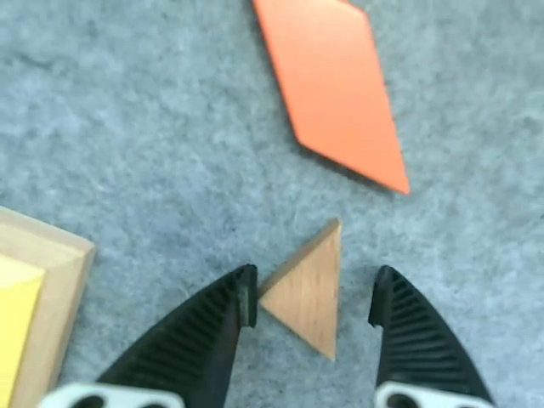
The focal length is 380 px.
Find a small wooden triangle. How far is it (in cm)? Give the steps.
Position in the image: (314, 301)
Edges: (261, 284), (337, 289)
Apparent span = √((337 - 261)² + (289 - 284)²) = 76 px
True span ≈ 2.4 cm
Distance from the camera = focal length · true span / apparent span = 380 · 2.4 / 76 = 12.0 cm
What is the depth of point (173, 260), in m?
0.122
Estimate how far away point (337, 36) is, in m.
0.096
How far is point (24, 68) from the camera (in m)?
0.105
